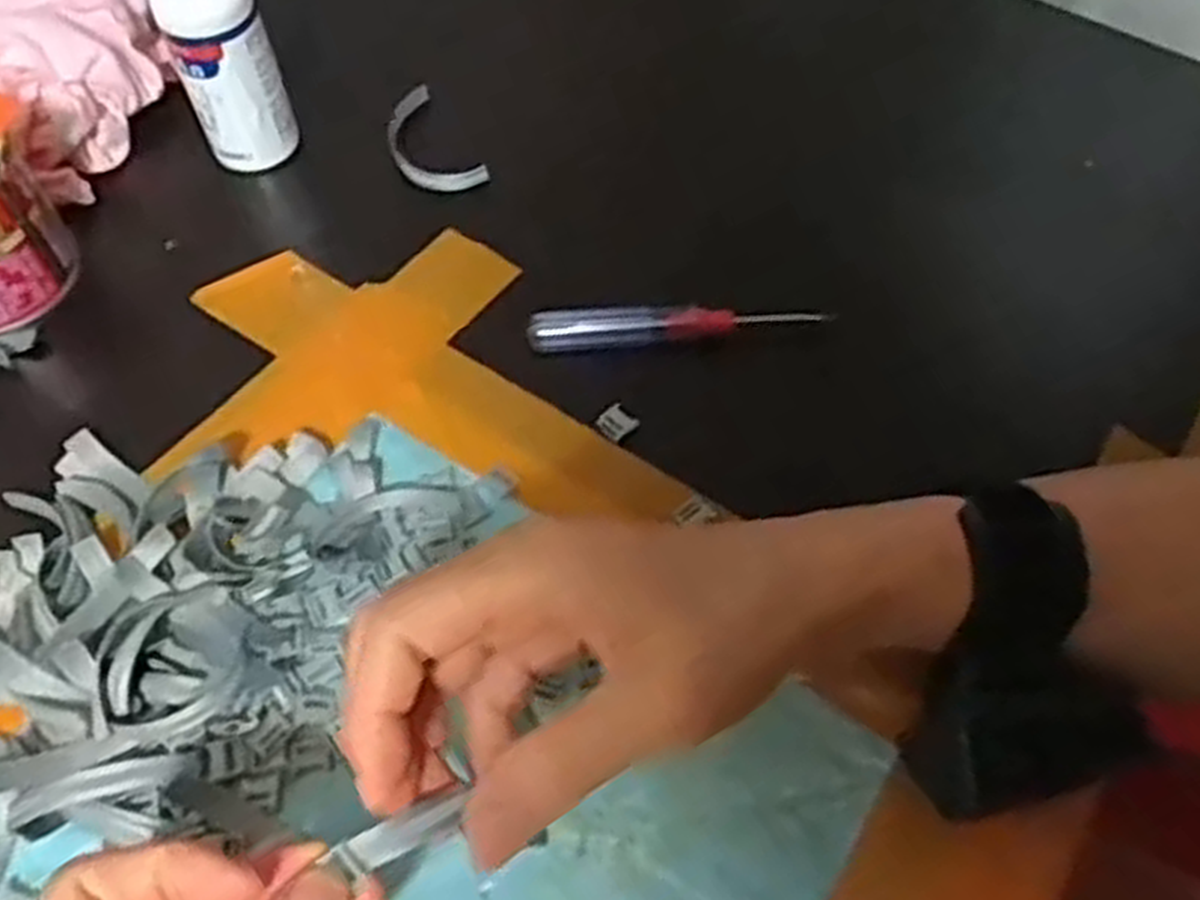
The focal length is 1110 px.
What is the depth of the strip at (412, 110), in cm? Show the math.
Opposite edges: (401, 97), (470, 191)
Real size across the line of sight ≈ 5.5 cm
Size in pixels = √((470 - 401)² + (191 - 97)²) = 117 px
Distance from the camera = focal length × real size / size in pixels = 1110 × 5.5 / 117 = 52.2 cm
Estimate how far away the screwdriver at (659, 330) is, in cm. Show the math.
Opposite edges: (525, 334), (825, 312)
Real size across the line of sight ≈ 12.3 cm
Size in pixels = √((825 - 525)² + (334 - 312)²) = 301 px
Distance from the camera = focal length × real size / size in pixels = 1110 × 12.3 / 301 = 45.4 cm
